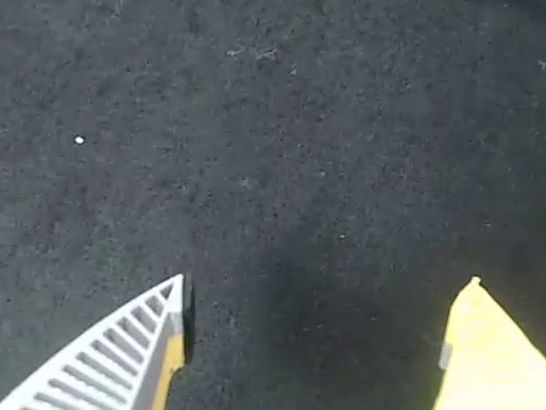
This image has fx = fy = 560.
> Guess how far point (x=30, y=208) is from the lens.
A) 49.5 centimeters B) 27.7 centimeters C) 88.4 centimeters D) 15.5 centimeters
D
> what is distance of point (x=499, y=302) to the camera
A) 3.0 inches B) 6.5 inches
B
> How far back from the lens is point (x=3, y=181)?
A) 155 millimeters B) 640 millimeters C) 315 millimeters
A
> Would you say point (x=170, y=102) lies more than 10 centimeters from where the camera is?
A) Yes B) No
A
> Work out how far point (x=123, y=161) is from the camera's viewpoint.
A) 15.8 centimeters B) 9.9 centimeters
A
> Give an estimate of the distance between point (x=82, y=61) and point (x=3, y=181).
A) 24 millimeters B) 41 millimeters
B
